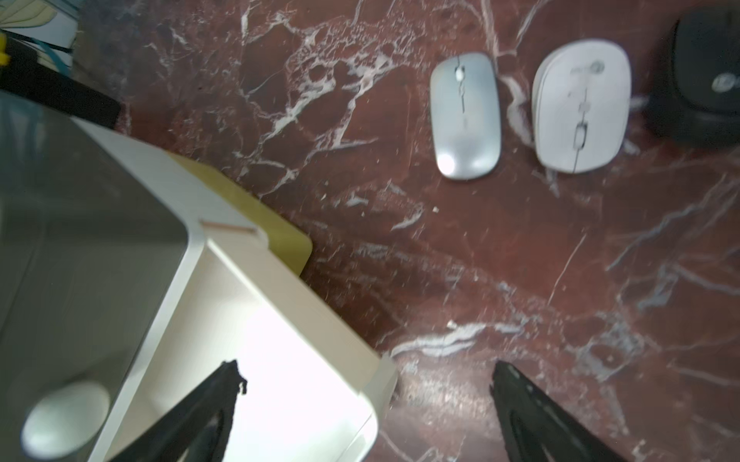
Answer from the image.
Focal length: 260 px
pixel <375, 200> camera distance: 27 centimetres
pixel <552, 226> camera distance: 22 centimetres
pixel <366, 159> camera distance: 28 centimetres
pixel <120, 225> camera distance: 13 centimetres
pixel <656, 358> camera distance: 19 centimetres
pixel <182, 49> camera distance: 41 centimetres
